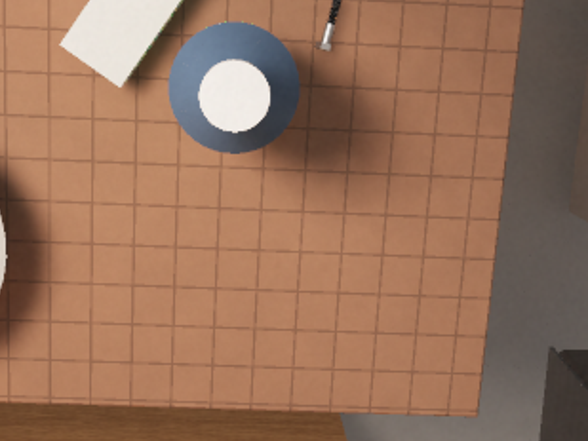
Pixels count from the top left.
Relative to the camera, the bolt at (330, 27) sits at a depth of 46 cm.
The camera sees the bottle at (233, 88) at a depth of 34 cm.
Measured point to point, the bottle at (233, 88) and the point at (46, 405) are 92 cm apart.
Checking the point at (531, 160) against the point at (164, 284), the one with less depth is the point at (164, 284).
